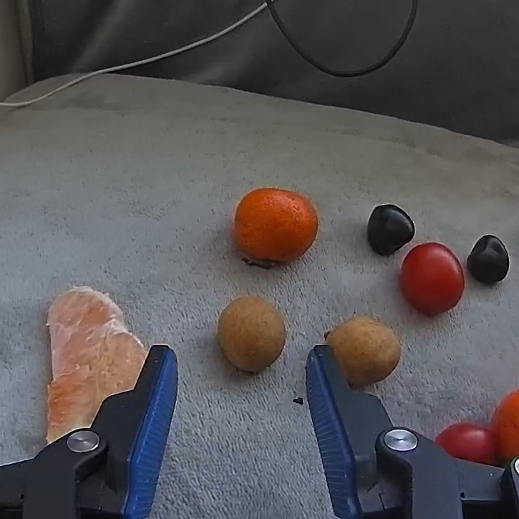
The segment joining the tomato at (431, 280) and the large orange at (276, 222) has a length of seven centimetres.
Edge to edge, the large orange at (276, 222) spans four centimetres.
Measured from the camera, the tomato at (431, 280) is eighteen centimetres away.
